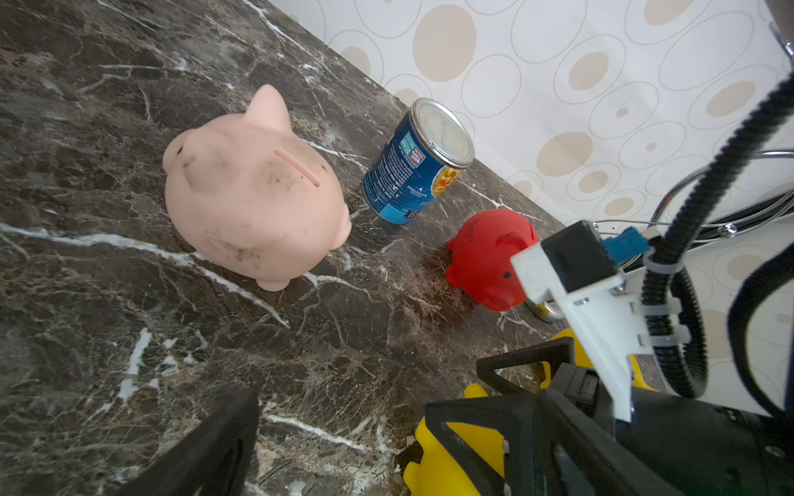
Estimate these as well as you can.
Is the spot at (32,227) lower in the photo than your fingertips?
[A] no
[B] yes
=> A
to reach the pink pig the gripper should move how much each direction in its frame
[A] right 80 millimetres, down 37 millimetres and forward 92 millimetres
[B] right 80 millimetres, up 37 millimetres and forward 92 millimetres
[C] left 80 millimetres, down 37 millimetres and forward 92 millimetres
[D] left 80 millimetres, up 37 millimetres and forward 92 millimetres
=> D
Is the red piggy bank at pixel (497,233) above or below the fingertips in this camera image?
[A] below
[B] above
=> B
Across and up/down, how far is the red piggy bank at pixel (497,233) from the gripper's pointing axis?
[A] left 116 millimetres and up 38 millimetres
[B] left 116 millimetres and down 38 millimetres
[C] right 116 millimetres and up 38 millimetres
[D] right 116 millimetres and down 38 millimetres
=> D
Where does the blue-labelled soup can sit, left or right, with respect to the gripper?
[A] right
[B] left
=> A
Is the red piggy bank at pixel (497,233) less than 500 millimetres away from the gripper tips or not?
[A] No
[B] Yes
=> B
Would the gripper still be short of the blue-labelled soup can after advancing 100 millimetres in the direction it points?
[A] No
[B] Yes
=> B
